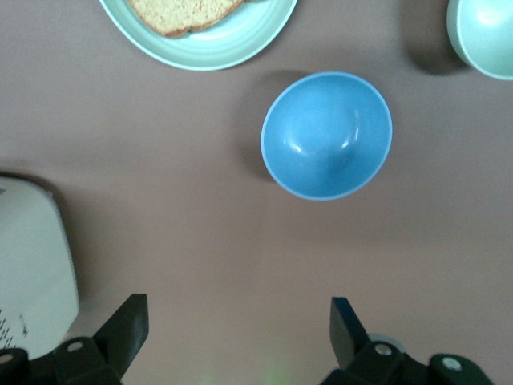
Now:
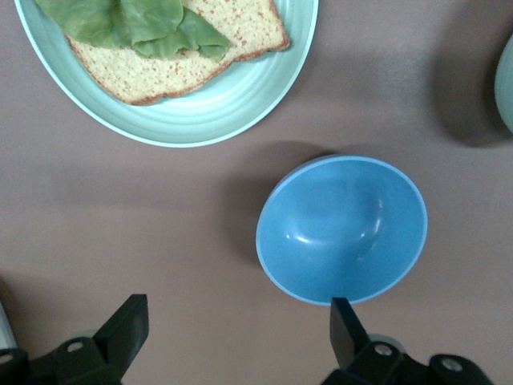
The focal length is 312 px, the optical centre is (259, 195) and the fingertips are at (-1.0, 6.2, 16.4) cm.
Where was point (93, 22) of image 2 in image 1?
out of view
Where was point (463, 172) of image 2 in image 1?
[426, 96]
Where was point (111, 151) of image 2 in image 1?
[147, 76]
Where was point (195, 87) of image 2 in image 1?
[214, 21]
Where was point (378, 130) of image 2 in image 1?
[358, 59]
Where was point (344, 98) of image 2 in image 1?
[329, 32]
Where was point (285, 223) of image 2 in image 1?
[282, 131]
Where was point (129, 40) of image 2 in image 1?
out of view
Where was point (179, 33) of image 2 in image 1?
out of view
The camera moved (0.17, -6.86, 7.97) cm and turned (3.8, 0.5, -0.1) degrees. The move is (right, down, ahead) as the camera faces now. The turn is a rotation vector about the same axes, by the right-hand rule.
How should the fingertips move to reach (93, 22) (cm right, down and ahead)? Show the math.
Same point in image 1: out of view, so can't triangulate
Depth ≈ 19.6 cm
Right of the camera ≈ -10.6 cm
Down from the camera ≈ -11.0 cm
Offset = (right, down, depth) - fingertips = (-10.6, -11.0, 19.6) - (-1.0, 6.2, 16.4) = (-9.6, -17.2, 3.2) cm
Would closing now pinch that exact spot? no
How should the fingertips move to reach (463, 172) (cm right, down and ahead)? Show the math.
Same point in image 1: (426, 96)
Lens distortion: small
With the camera's turn undone = (426, 96) rotated by (-3.8, -0.5, 0.1) degrees = (420, 119)
Shift in y = 119 - 172 = -53 px
Pixels from centre = 119 - 195 = -76 px
Depth = (focal length · move down - pixels from centre · move ahead) / shift = (312 · (-6.86) - (-76) · 7.97) / (-53) = (-2140.32 - (-605.72)) / (-53) = -1534.6 / (-53) = 29.0 cm
Right of the camera ≈ 19.3 cm
Down from the camera ≈ -2.2 cm
Offset = (right, down, depth) - fingertips = (19.3, -2.2, 29.0) - (-1.0, 6.2, 16.4) = (20.3, -8.4, 12.6) cm
Would closing now pinch that exact spot? no
